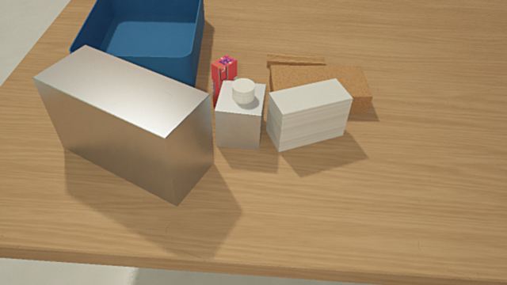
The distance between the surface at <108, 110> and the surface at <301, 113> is 23.2 cm.
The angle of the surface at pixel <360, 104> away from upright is 0 degrees.
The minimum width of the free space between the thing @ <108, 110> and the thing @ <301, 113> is 8.9 cm.
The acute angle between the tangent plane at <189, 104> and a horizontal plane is 0 degrees.
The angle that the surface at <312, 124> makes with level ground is 90 degrees.
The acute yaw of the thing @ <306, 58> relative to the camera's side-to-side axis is 2 degrees.
